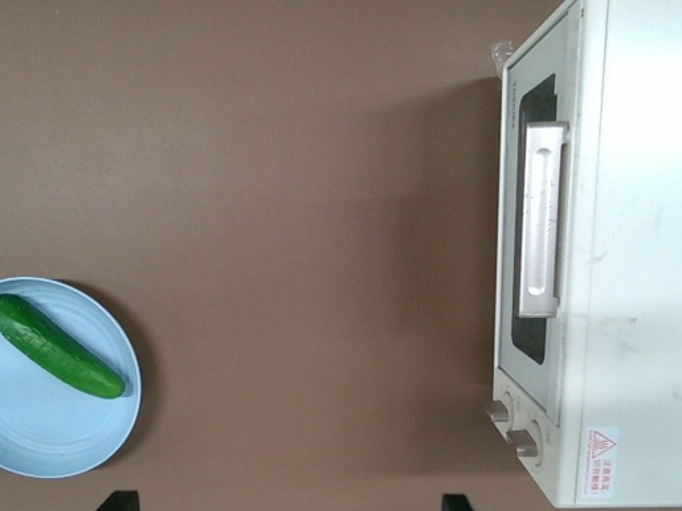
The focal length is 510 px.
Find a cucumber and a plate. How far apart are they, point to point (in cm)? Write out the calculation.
Cucumber: pixel (31, 331), depth ≈ 52.2 cm
Plate: pixel (37, 426), depth ≈ 57.2 cm
Offset in the image plane ≈ 11.1 cm
Depth offset = 57.2 - 52.2 = 5.0 cm
Total distance = sqrt(offset in the image plane^2 + depth offset^2) = sqrt(11.1^2 + 5.0^2) = 12.2 cm
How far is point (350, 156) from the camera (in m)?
0.522
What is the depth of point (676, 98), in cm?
31.7
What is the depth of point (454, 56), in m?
0.506
